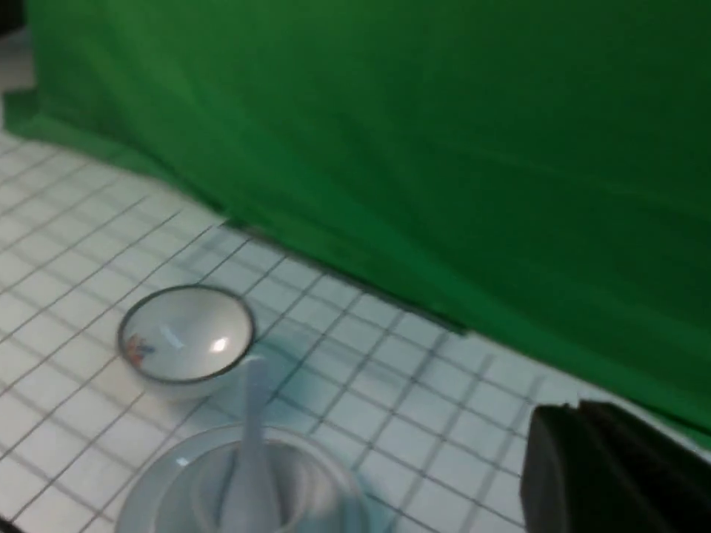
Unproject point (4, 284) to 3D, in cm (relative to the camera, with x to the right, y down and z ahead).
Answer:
(-33.7, 1.7, 63.7)

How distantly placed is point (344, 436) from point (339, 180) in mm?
249

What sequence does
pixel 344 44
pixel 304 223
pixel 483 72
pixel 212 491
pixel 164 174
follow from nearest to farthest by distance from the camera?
pixel 212 491 → pixel 483 72 → pixel 344 44 → pixel 304 223 → pixel 164 174

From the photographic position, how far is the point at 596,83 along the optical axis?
499mm

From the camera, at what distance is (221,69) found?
0.668m

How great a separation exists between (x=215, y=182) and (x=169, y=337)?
0.736 ft

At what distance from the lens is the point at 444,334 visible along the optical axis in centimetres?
64.7

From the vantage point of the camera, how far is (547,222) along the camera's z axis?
576 millimetres

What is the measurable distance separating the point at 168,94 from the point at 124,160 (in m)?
0.113

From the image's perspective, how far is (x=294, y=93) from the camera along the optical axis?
63.9 centimetres

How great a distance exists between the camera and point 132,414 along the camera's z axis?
1.793 feet

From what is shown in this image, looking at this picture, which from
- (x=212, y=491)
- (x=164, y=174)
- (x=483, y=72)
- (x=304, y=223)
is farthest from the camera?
(x=164, y=174)

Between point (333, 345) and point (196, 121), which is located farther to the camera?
point (196, 121)

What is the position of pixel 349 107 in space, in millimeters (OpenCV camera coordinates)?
(-6, -145, 616)

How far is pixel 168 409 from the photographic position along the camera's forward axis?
55.3 centimetres

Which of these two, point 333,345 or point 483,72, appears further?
point 333,345

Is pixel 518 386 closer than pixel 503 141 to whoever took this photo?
No

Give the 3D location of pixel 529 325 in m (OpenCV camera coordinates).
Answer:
(0.161, 0.055, 0.631)

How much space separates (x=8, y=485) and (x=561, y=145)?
0.494 m

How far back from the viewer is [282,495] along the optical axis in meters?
0.490

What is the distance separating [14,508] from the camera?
1.566ft

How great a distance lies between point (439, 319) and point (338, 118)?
0.216 m

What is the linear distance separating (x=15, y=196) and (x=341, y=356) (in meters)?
0.416
